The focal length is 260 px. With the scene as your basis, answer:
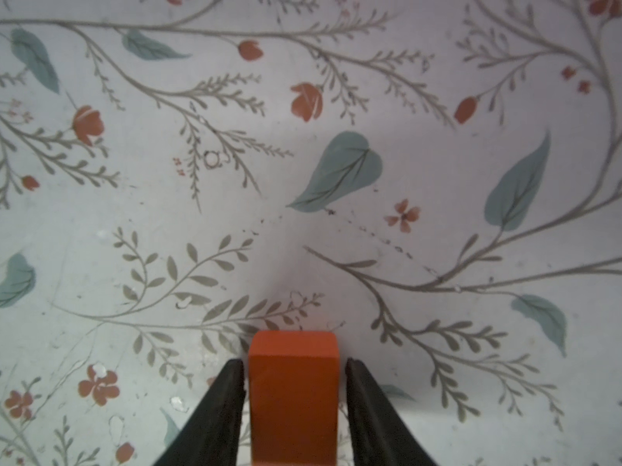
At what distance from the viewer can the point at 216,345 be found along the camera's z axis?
0.099 meters

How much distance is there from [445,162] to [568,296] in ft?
0.208

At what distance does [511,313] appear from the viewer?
0.099 m

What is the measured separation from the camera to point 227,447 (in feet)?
0.248

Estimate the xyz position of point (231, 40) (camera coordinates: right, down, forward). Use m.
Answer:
(-0.027, -0.060, 0.084)

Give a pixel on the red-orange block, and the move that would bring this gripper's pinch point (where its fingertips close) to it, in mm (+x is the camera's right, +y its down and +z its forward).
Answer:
(294,395), offset (1, 2, -9)

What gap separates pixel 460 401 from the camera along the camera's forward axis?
10.4 cm

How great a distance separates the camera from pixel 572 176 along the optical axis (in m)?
0.092

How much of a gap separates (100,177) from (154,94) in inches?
1.35

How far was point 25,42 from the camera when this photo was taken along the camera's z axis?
0.082 metres

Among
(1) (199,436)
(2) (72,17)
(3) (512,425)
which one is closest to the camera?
(1) (199,436)

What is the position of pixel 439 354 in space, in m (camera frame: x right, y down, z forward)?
(0.047, 0.042, 0.101)

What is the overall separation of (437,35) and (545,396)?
0.127m

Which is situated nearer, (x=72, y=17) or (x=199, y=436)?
(x=199, y=436)

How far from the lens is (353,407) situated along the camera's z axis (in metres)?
0.086

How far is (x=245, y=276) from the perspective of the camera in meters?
0.096
